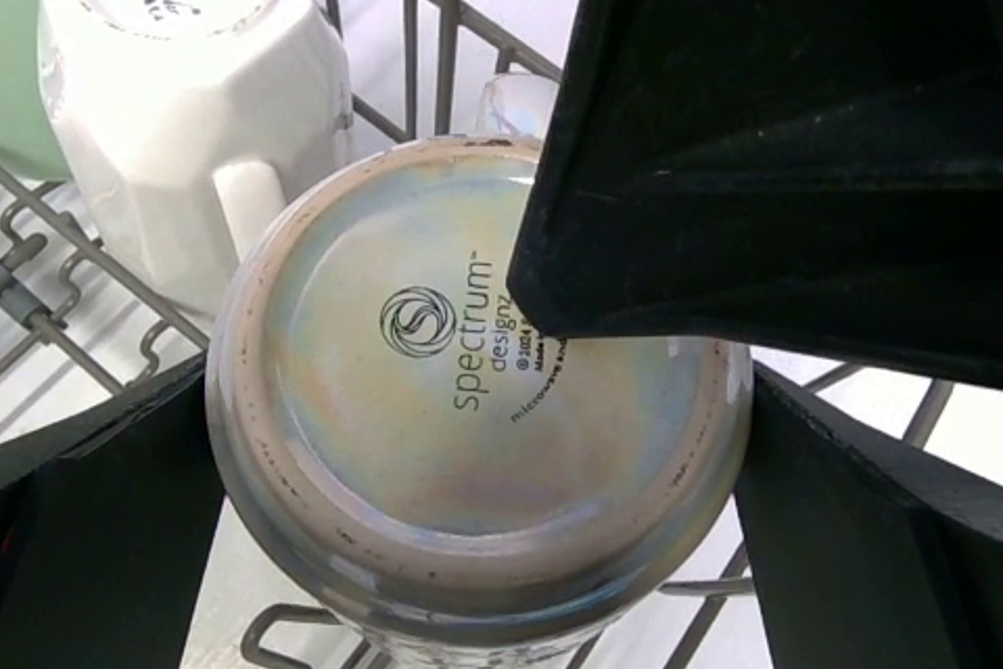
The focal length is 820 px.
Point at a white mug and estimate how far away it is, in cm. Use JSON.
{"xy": [195, 84], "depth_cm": 18.4}
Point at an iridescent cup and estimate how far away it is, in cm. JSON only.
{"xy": [479, 486], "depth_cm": 11.6}
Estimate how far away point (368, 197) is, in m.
0.135
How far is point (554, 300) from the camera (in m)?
0.118
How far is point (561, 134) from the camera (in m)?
0.096
